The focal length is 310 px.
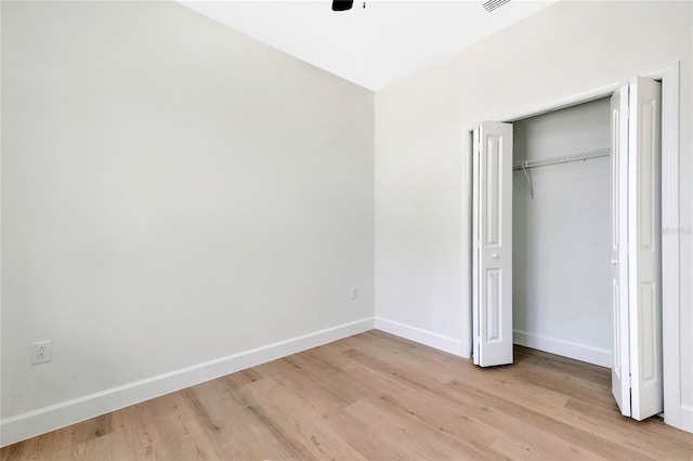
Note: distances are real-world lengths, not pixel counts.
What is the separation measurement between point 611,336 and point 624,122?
1790 mm

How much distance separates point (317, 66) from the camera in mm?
3264

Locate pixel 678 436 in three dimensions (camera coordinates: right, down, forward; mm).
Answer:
(1915, 1190, 1775)

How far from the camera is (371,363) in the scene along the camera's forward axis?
282cm

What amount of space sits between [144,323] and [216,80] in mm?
1989

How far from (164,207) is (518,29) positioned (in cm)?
323

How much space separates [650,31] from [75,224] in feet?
12.9

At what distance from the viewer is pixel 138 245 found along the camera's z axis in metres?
2.21

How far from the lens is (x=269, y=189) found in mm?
2900

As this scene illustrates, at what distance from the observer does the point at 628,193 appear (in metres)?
1.92

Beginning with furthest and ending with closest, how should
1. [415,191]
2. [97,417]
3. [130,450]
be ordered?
[415,191]
[97,417]
[130,450]

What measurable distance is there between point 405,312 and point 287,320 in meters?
1.34

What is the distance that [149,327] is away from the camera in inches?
89.0

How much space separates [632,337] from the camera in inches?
75.3

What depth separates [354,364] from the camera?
2.80 meters

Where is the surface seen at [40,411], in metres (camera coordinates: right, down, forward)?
(-1.85, 1.09, 1.86)

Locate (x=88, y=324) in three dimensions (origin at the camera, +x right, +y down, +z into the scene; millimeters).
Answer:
(-1701, 617, 2027)

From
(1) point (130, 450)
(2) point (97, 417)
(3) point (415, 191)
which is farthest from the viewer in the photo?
(3) point (415, 191)

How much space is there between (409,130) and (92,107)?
2809 mm

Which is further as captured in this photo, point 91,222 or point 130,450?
point 91,222

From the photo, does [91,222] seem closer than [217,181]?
Yes

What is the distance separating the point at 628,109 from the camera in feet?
6.31
